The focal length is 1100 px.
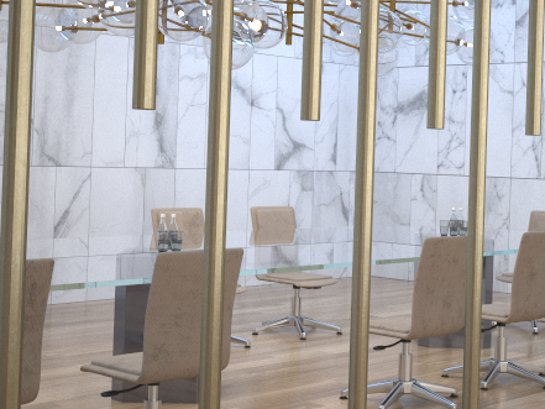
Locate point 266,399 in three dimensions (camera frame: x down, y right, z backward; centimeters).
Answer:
(113, -3, -646)

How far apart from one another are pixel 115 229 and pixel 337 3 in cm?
418

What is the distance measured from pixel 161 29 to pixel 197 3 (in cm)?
24

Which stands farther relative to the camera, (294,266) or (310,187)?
(310,187)

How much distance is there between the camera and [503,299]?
36.8ft

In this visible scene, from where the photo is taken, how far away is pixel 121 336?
633 cm

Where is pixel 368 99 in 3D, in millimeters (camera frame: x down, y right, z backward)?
(-128, 118, -1330)

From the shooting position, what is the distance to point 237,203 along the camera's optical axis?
38.3 ft

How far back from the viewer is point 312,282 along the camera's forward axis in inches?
341

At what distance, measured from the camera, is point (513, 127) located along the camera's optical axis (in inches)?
460

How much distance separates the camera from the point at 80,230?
10.3m

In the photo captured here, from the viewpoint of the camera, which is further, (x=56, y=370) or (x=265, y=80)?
(x=265, y=80)

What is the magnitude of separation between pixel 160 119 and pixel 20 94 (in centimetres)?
996

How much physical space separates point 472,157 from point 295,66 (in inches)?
424

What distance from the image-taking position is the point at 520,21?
1159 centimetres

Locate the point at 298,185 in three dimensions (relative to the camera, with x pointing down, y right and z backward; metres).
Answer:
(-0.21, 0.29, -12.30)

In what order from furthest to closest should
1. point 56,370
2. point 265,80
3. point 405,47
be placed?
point 405,47 → point 265,80 → point 56,370

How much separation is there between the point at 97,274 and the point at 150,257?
2.98ft

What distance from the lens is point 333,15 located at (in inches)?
280

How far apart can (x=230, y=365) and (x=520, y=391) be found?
195 centimetres

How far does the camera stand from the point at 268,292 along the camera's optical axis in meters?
11.4

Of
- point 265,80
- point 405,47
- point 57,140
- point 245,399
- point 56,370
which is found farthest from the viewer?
point 405,47

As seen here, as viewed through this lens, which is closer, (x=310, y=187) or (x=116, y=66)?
(x=116, y=66)
